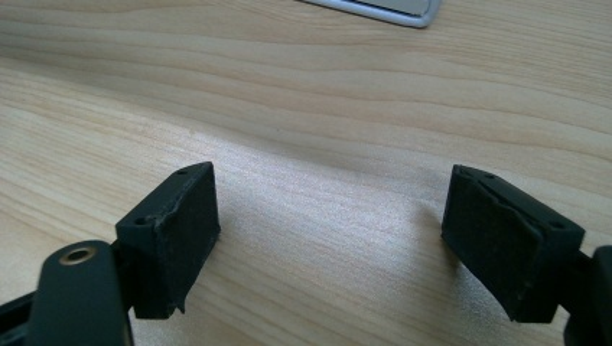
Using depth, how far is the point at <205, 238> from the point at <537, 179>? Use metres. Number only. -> 0.114
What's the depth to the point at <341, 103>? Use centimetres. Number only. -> 12.7
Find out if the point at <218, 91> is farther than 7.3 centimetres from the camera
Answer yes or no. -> yes
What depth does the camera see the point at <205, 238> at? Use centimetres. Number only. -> 8.4
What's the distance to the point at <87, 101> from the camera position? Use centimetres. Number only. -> 12.8
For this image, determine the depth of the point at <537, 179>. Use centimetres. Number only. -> 11.1
